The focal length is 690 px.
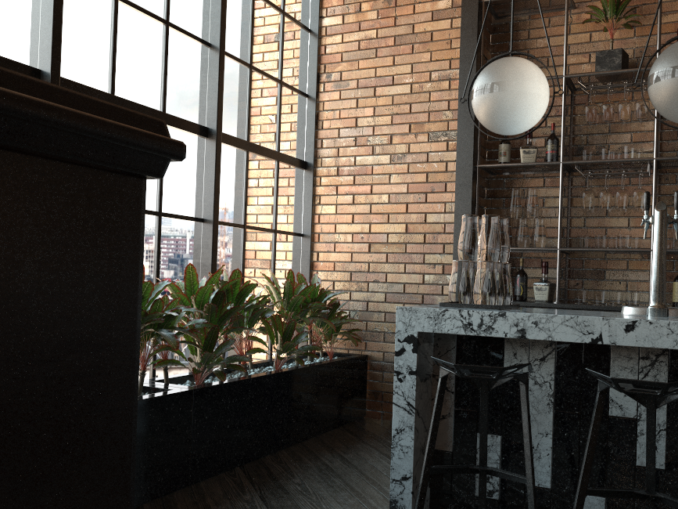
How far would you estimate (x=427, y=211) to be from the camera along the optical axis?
493cm

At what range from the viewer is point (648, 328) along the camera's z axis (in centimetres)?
248

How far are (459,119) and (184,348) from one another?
2.42 m

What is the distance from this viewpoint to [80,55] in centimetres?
340

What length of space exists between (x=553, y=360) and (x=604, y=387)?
1.45 feet

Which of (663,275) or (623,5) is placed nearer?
(663,275)

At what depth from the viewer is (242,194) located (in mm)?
4630

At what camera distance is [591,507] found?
2727 millimetres

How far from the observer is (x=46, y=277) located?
1.91 ft

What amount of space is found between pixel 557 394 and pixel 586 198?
6.81 feet

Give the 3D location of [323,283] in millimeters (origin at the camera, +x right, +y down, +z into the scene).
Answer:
(-119, 224, 5279)

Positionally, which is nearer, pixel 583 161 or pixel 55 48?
pixel 55 48

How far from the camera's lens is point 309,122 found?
17.6ft

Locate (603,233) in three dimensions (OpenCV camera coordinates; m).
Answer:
(1.82, -0.14, 4.77)

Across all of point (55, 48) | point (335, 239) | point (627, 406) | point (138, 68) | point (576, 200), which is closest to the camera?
point (627, 406)

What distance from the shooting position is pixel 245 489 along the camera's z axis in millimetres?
3243

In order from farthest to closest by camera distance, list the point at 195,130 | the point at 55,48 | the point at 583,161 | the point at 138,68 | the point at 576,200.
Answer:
the point at 576,200 > the point at 583,161 > the point at 195,130 > the point at 138,68 > the point at 55,48

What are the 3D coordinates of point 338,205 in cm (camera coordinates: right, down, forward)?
(-1, -37, 525)

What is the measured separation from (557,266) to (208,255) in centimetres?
225

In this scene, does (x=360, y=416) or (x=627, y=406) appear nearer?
(x=627, y=406)

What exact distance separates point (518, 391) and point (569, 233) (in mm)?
2292

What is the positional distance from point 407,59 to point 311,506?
10.8 ft

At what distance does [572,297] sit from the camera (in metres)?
4.84
